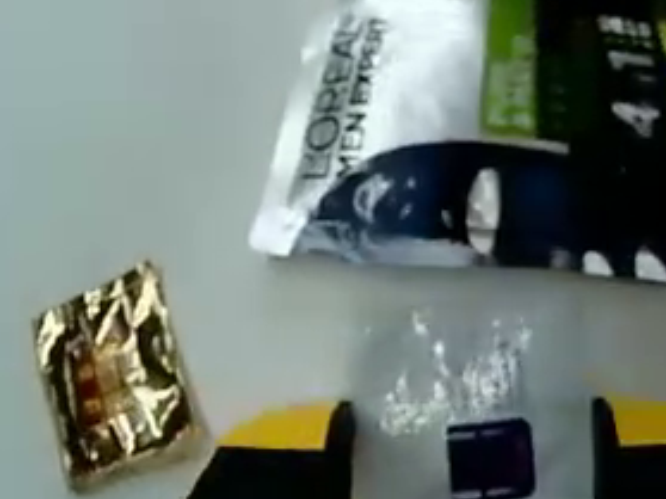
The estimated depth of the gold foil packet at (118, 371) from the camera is 15 cm.
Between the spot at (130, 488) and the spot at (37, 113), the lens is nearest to the spot at (130, 488).
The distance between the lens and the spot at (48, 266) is 17 cm.
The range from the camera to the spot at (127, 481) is 14 cm.
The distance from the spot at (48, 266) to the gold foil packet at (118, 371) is 5 cm.
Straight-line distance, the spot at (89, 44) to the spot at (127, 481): 19 cm.
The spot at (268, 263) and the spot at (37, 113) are 15 cm apart.
